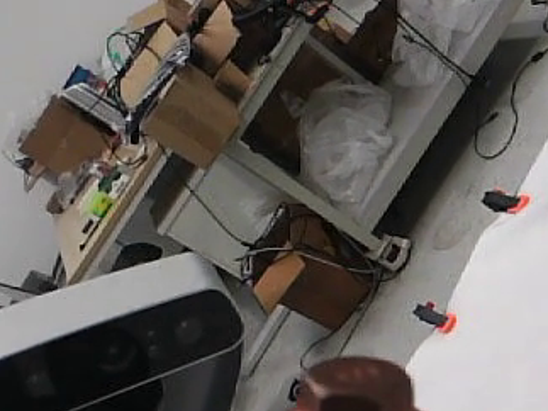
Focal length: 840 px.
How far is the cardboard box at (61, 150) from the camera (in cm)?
317.9
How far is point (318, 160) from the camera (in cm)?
263.3
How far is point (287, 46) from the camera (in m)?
2.19
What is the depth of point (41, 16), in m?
3.34
